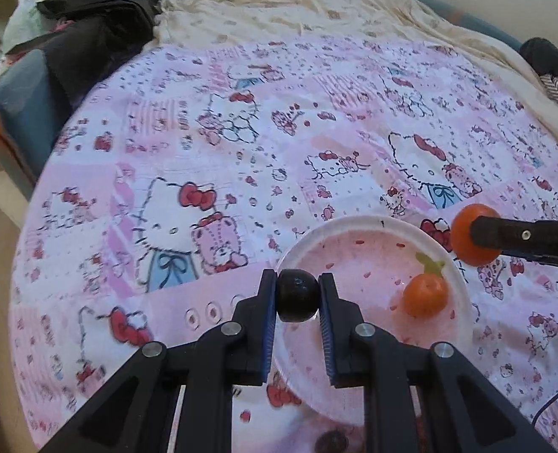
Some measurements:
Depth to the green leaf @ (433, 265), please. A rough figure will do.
Approximately 232 millimeters.

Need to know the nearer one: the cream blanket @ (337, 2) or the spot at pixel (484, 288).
The spot at pixel (484, 288).

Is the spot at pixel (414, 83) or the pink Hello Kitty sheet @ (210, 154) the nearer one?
The pink Hello Kitty sheet @ (210, 154).

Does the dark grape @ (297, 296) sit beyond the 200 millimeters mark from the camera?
No.

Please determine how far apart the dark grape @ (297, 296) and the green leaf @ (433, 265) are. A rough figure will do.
Approximately 195 millimeters.

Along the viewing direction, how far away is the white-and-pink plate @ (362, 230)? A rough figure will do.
Approximately 252 millimeters.

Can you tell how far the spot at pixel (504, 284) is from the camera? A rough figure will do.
Approximately 218 millimeters.

